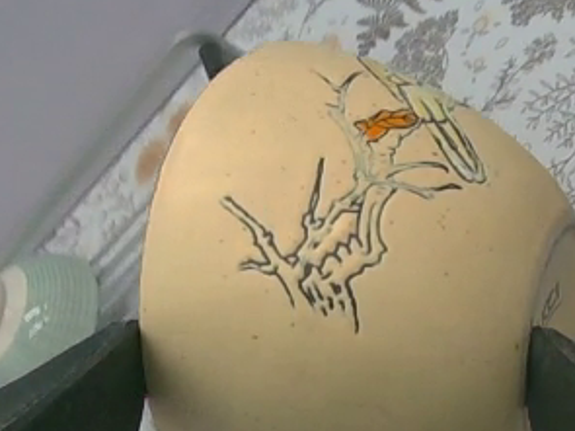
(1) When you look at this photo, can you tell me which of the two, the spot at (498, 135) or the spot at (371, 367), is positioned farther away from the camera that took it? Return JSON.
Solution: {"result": "spot at (498, 135)"}
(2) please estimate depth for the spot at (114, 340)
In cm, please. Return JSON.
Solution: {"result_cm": 13.4}
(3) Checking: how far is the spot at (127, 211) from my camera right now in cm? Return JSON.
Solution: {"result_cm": 63.1}
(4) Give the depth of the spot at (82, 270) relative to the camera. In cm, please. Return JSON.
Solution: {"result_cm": 53.4}
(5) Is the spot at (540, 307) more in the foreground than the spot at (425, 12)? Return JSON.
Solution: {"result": true}
